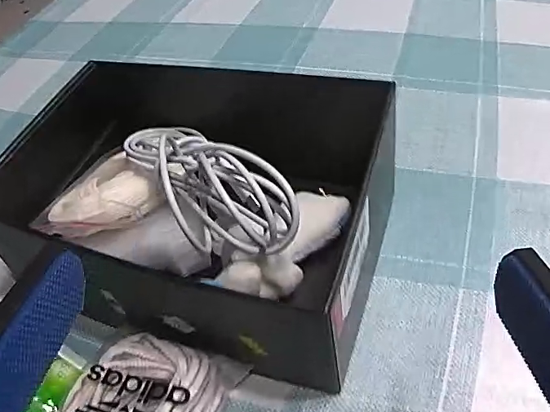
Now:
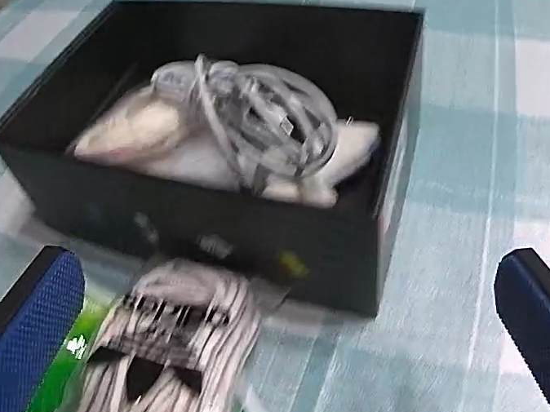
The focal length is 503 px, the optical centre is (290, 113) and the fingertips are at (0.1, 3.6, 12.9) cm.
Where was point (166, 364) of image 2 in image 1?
out of view
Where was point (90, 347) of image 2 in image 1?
out of view
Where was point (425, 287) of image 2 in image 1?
[392, 362]
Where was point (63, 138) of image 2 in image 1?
[38, 202]
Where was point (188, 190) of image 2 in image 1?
[149, 271]
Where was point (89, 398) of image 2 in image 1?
out of view
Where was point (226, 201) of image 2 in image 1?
[186, 282]
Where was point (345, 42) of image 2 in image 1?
[316, 111]
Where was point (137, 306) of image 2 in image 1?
[103, 378]
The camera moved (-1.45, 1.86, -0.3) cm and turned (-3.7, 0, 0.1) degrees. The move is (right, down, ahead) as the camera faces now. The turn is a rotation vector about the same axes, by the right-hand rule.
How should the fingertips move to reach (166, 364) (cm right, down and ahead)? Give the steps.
In image 1: out of view, so can't triangulate
Depth ~ 15.3 cm
Right of the camera ~ -4.2 cm
Down from the camera ~ 8.6 cm
Offset = (right, down, depth) - fingertips = (-4.2, 8.6, 15.3) - (0.1, 3.6, 12.9) = (-4.3, 5.0, 2.4) cm
If I closed now, would that point be between the fingertips? no
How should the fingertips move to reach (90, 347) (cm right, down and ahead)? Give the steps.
In image 1: out of view, so can't triangulate
Depth ~ 16.3 cm
Right of the camera ~ -7.5 cm
Down from the camera ~ 8.8 cm
Offset = (right, down, depth) - fingertips = (-7.5, 8.8, 16.3) - (0.1, 3.6, 12.9) = (-7.6, 5.2, 3.4) cm
If I closed now, would that point be between the fingertips? no
